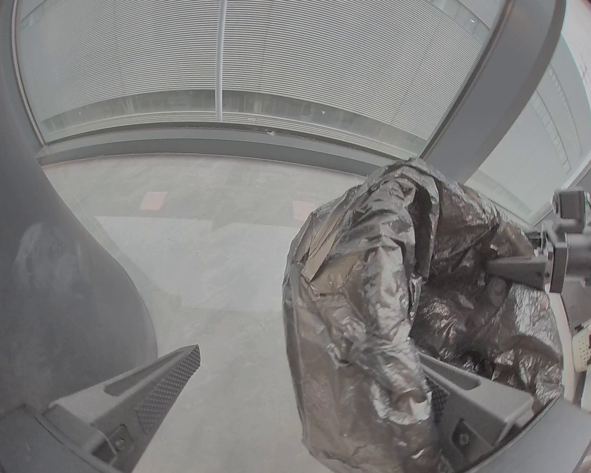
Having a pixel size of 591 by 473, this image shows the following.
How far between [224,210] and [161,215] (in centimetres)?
12.9

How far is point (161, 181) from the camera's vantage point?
385 millimetres

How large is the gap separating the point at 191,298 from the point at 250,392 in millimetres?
161

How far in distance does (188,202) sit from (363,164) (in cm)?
47.2

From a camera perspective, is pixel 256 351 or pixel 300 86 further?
pixel 300 86

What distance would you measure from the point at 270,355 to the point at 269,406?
0.07 metres

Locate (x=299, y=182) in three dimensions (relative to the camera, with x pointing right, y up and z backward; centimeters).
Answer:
(1.0, 13.3, -47.5)

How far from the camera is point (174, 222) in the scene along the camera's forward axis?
1.092ft

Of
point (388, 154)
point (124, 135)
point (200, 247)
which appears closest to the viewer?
point (200, 247)

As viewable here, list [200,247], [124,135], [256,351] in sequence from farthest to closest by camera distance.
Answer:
[124,135]
[200,247]
[256,351]

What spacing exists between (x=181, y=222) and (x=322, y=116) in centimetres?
45.6

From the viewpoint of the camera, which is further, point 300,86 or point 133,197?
point 300,86

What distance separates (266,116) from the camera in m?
0.49

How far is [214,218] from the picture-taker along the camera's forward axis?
35.8 cm

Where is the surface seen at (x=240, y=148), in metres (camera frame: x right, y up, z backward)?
(-0.142, 0.231, -0.476)

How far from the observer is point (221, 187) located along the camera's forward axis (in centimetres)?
41.0

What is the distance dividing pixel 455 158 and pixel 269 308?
64.5 cm

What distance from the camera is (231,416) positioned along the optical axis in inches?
7.16

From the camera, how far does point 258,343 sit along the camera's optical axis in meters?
0.25

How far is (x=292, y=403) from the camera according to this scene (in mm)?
209

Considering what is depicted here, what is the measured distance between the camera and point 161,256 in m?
0.29

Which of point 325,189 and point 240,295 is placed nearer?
point 240,295

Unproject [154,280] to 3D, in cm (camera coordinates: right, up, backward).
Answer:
(-22.6, -6.7, -26.2)
